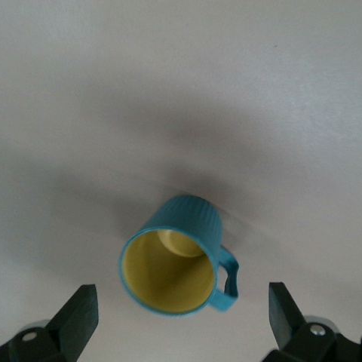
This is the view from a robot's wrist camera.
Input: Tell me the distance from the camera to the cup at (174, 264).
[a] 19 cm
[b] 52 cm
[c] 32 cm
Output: c
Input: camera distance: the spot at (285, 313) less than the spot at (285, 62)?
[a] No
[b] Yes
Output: b
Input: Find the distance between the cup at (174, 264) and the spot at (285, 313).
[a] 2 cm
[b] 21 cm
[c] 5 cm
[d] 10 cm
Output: b
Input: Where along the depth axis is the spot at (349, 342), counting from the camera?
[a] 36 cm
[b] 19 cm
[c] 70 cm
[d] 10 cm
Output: d
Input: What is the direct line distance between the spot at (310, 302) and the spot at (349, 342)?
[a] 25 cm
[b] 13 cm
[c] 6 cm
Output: a
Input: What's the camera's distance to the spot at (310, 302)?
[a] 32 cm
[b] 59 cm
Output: a
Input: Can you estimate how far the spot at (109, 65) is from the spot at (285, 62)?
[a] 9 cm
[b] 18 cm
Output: b
